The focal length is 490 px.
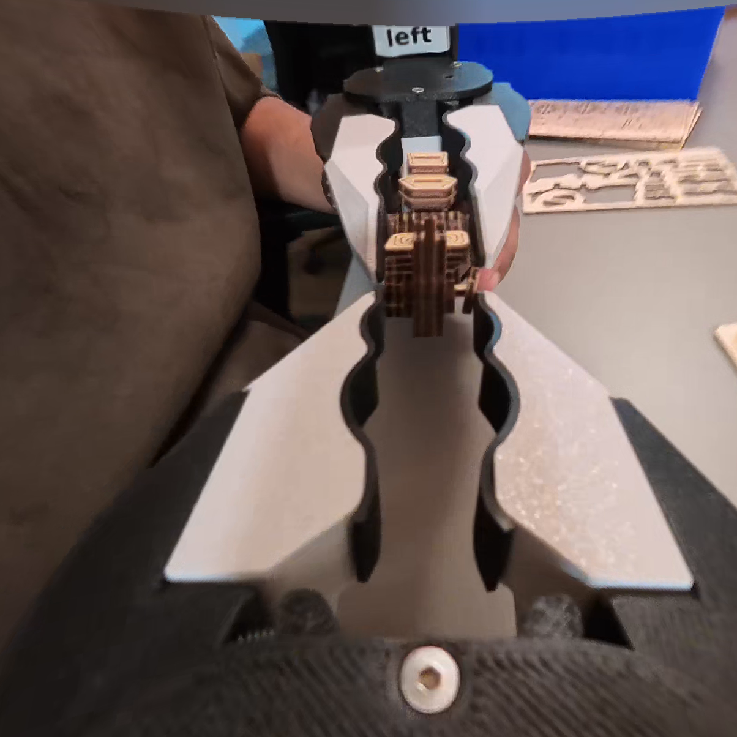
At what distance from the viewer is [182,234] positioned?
23.1cm

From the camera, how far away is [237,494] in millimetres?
79

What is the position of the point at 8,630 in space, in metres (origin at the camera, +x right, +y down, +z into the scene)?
(-0.095, 0.069, 0.153)

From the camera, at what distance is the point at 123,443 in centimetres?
18.6

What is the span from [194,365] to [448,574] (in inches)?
5.41

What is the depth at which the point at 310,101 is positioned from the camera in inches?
44.37

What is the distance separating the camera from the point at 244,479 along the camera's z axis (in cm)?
8.1

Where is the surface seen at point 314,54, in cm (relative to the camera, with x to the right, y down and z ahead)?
(-10.7, -66.9, 102.3)

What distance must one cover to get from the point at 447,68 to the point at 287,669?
10.19 inches

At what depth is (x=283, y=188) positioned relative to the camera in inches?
14.13

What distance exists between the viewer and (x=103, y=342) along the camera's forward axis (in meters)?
0.186

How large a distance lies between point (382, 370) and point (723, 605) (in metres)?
0.238

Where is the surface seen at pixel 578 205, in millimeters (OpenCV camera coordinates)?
(168, -130, 364)

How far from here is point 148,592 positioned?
0.067 meters

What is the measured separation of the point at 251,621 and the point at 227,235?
22.3 centimetres

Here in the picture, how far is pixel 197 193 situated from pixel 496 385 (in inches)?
7.87

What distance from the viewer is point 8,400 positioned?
0.158 m
